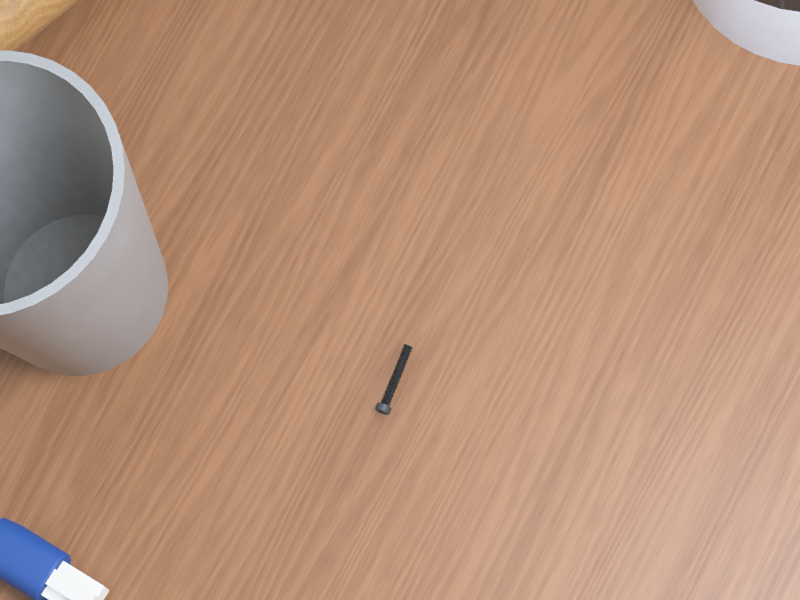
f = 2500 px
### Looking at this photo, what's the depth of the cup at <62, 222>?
I'd estimate 766mm.

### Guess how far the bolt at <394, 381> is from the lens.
It's about 736mm away.

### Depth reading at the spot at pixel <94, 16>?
Roughly 789mm.

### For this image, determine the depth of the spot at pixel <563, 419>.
729mm.

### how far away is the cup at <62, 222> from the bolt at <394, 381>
116mm or so.

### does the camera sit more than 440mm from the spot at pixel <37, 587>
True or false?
true

